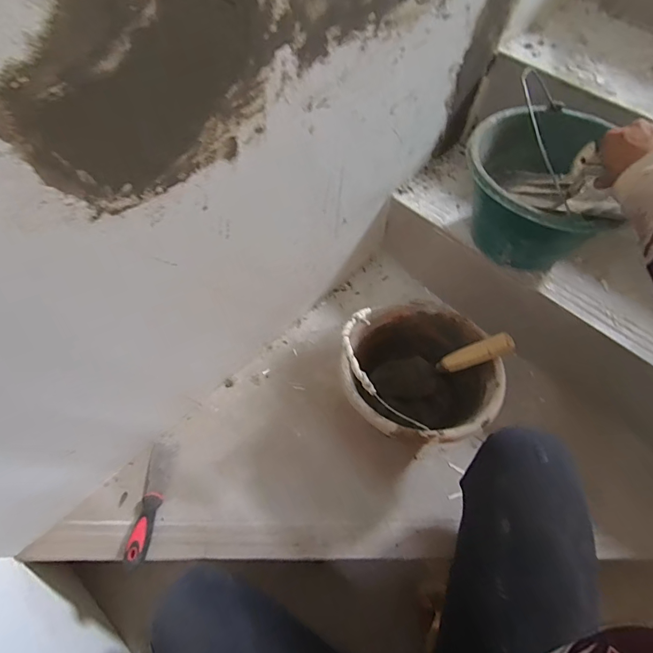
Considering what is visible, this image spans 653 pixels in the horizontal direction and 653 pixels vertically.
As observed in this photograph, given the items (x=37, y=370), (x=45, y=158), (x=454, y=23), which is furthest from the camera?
(x=454, y=23)

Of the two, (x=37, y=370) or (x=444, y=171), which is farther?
(x=444, y=171)

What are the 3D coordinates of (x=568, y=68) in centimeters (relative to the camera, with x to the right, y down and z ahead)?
(44.5, -47.4, 74.6)

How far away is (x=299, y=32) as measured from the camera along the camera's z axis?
16.71 inches

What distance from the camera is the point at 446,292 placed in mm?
915

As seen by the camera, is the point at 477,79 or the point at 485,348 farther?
the point at 477,79

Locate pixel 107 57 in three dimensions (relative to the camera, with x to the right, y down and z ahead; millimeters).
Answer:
(-169, -208, 310)

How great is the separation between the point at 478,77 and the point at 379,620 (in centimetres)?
103.5

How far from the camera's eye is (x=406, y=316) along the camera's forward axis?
0.719m

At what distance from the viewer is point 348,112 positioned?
0.574m

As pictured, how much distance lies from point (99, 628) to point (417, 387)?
2.308 ft

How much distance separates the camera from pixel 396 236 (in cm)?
89.8

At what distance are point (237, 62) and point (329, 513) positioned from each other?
66.1 centimetres

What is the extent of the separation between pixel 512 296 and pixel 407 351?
22.3cm

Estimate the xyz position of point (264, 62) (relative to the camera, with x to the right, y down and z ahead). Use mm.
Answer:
(-64, -273, 417)

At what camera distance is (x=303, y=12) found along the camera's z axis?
412 millimetres

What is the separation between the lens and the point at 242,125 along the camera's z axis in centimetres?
44.7

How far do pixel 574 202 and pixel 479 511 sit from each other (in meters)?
0.480

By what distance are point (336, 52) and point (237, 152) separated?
17.0 cm

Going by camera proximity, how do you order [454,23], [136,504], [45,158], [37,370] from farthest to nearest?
1. [136,504]
2. [454,23]
3. [37,370]
4. [45,158]

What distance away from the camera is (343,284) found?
0.924 meters

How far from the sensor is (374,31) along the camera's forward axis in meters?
0.505

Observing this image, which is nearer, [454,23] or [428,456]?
[454,23]
